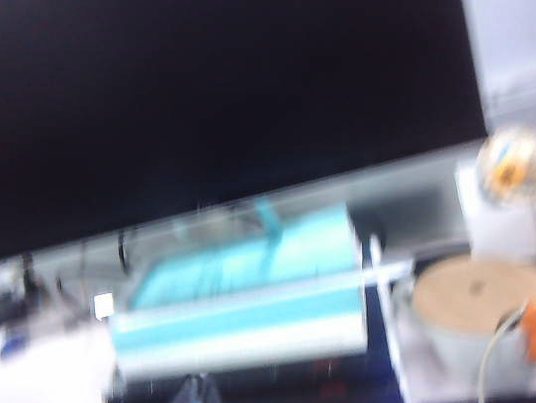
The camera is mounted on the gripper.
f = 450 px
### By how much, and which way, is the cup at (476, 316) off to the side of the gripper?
18.6 centimeters right

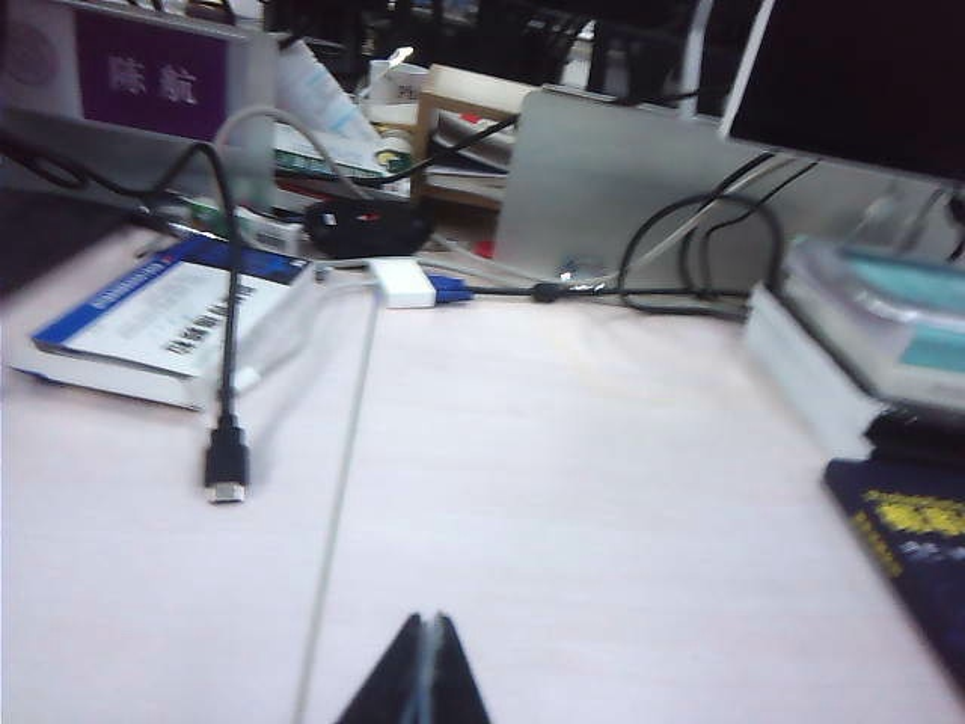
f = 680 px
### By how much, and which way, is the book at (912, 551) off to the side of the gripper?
22.7 centimeters right

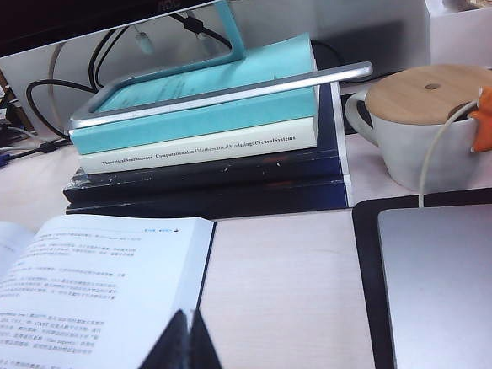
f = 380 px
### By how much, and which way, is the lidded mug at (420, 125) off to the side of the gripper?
15.0 centimeters right

